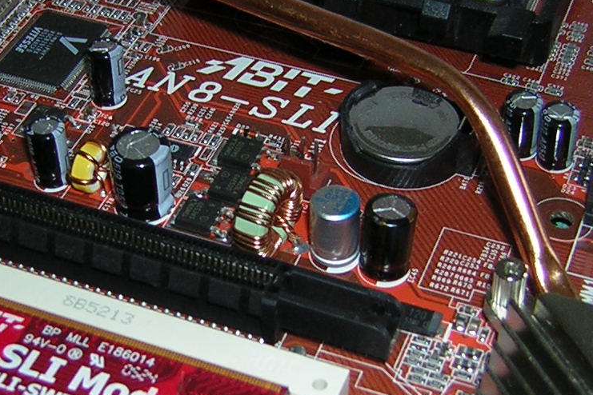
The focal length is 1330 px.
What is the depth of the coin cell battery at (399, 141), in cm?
24.0
